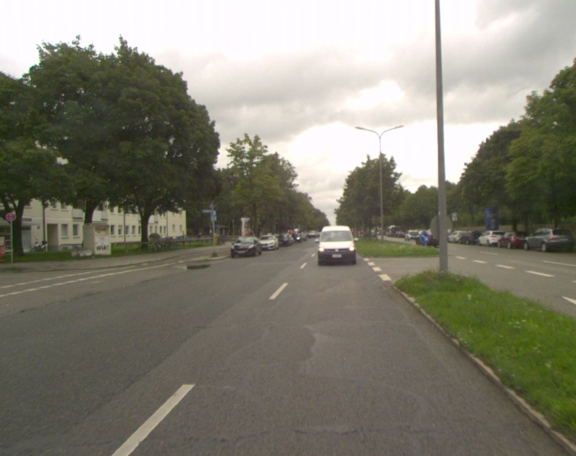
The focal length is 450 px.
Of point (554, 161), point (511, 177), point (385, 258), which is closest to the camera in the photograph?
point (385, 258)

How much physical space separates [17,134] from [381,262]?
27.6 metres

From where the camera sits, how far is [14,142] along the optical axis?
28029 mm

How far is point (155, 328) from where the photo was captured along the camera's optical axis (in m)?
8.33

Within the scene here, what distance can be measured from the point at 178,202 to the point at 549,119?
28392mm

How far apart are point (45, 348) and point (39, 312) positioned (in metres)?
4.19

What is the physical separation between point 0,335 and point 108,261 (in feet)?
65.1

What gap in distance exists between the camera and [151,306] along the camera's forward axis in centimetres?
1135

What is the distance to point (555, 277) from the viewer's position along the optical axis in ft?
43.7

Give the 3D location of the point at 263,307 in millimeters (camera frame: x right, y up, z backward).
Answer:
(-470, -1782, -10071)

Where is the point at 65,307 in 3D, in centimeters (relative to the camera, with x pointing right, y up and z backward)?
(-562, -205, -1216)

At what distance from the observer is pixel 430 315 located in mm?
7338

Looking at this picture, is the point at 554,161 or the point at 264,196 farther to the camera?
the point at 264,196

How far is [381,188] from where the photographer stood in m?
42.3

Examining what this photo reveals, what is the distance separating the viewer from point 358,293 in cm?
1166

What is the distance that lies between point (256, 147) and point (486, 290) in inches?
1574

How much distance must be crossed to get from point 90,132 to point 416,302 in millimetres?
26460

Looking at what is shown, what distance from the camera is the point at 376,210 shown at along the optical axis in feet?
143

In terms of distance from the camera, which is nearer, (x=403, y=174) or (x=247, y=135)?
(x=403, y=174)

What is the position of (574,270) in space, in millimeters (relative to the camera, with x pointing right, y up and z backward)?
(10738, -1579, -15567)

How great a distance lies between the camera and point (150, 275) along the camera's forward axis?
2010 centimetres

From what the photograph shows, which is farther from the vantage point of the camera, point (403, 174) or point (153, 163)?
point (403, 174)

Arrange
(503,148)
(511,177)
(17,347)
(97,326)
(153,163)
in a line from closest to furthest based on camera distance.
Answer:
1. (17,347)
2. (97,326)
3. (153,163)
4. (511,177)
5. (503,148)
